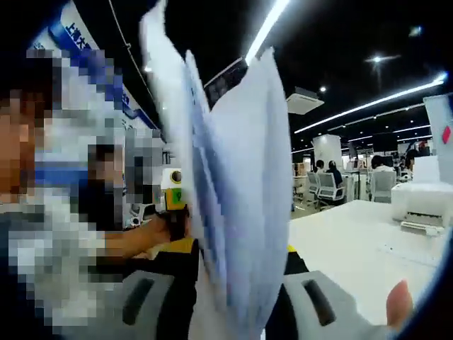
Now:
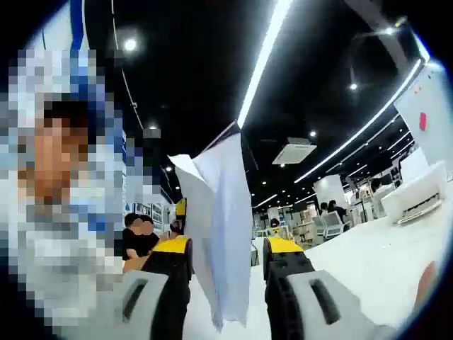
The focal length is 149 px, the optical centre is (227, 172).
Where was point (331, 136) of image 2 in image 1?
[340, 97]
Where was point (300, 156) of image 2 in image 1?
[305, 108]
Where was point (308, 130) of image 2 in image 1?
[318, 85]
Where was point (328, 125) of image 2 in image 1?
[340, 86]
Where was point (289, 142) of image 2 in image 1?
[296, 91]
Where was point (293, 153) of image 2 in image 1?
[298, 103]
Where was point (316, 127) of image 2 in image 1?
[326, 84]
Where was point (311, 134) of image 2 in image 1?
[321, 89]
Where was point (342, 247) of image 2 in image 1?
[342, 227]
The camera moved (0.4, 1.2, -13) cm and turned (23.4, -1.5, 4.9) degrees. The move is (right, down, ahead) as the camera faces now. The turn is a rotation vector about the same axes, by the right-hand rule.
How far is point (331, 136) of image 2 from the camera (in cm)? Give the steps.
Same point in image 1: (340, 97)
Lens distortion: too large to triangulate
Depth by eye ≈ 328.1 cm
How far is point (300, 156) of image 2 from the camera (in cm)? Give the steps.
Same point in image 1: (305, 108)
Lens distortion: too large to triangulate
Depth by eye ≈ 357.1 cm
